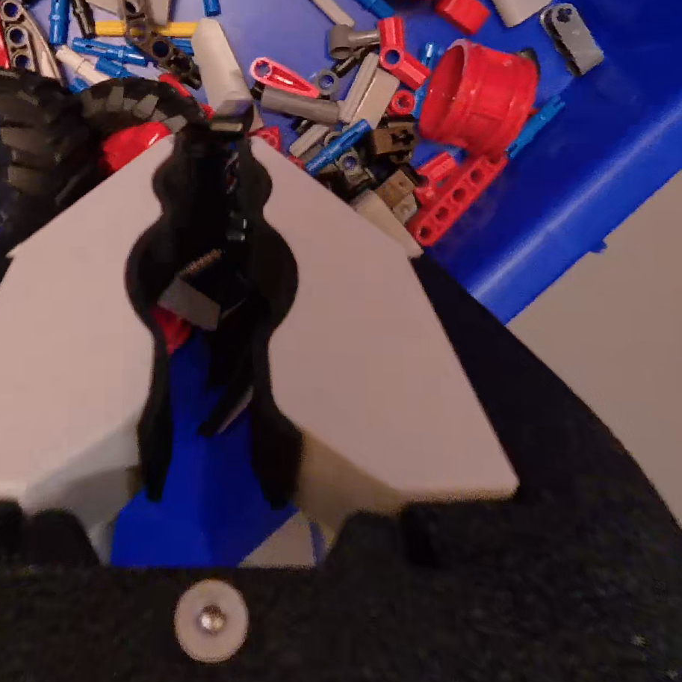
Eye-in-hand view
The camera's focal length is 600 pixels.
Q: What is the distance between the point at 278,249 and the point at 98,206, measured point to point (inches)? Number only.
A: 1.3
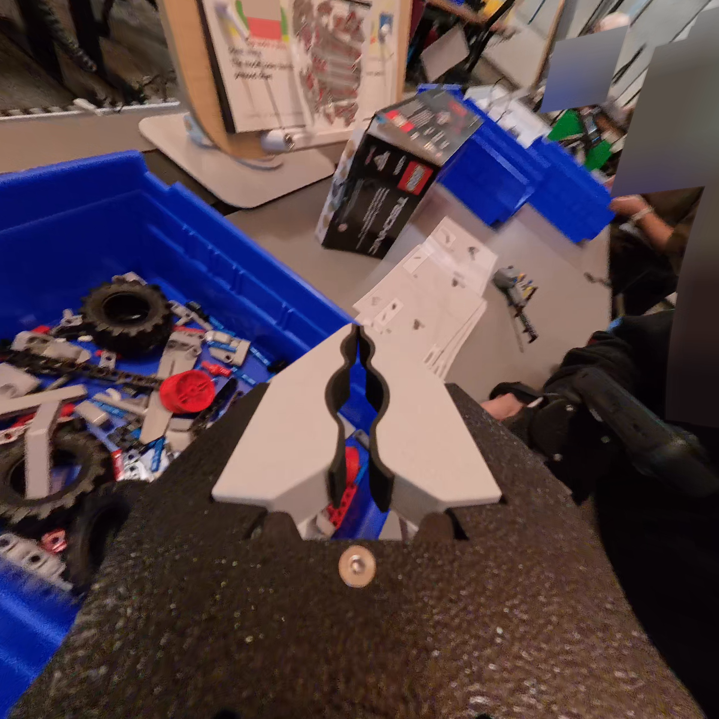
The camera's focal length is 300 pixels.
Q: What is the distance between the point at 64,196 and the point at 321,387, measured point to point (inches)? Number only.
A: 8.7
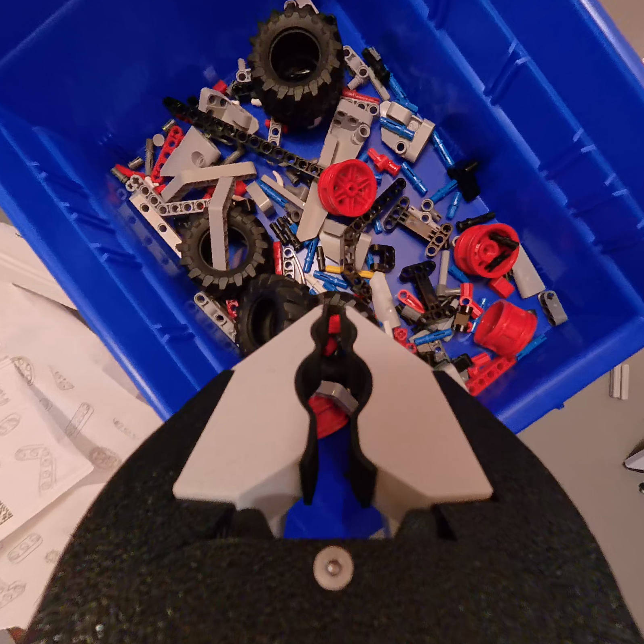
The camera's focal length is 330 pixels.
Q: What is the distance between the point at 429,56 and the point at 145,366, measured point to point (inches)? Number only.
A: 8.3
